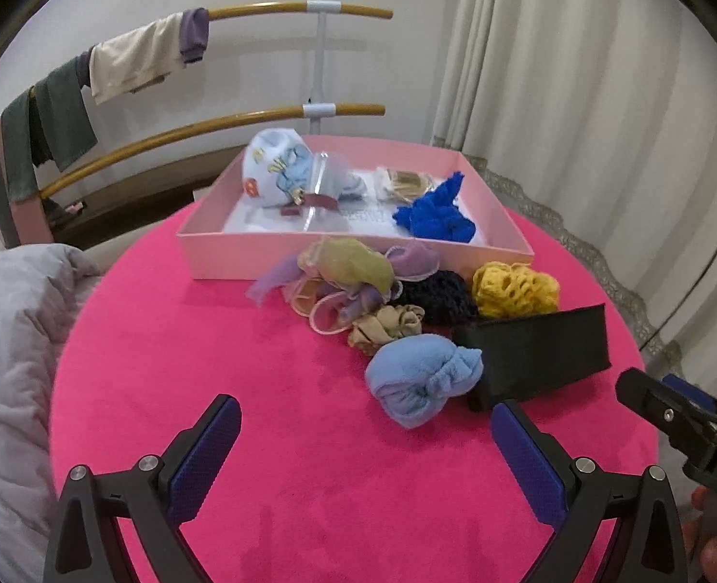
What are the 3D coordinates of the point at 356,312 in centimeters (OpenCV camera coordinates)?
(-0.2, 1.5, 21.6)

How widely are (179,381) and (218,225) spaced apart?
0.176 m

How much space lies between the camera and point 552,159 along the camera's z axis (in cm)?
94.1

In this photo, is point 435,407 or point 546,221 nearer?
point 435,407

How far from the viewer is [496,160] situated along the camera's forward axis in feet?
3.946

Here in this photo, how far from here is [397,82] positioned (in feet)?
4.607

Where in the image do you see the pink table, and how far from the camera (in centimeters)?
[195, 363], 20.3 centimeters

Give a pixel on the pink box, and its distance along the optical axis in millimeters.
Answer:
[239,256], 251 millimeters

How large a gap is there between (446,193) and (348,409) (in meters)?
0.216

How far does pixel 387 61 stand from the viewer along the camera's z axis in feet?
4.226

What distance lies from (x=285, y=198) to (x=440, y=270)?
184mm

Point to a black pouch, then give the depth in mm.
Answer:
(537, 358), 179 mm

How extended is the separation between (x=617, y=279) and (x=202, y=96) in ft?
6.072

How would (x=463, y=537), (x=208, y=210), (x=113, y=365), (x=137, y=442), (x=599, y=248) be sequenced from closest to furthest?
(x=463, y=537)
(x=137, y=442)
(x=113, y=365)
(x=208, y=210)
(x=599, y=248)

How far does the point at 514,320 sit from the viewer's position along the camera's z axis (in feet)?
0.601

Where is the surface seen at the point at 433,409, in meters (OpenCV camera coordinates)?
(0.045, 0.069, 0.169)

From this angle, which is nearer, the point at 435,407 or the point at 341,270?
the point at 435,407

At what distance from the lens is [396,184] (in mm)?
357

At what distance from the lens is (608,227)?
826 millimetres

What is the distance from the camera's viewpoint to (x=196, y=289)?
25.4 centimetres
